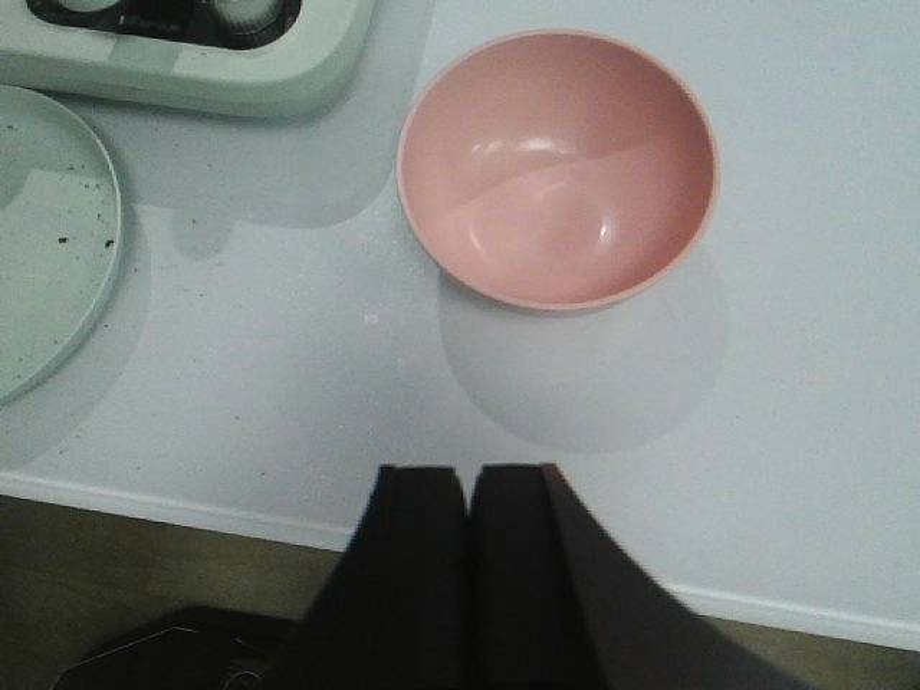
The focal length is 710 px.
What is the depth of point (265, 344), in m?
0.342
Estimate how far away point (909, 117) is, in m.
0.366
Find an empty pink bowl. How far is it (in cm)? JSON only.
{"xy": [561, 166], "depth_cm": 35.0}
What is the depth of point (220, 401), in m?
0.333
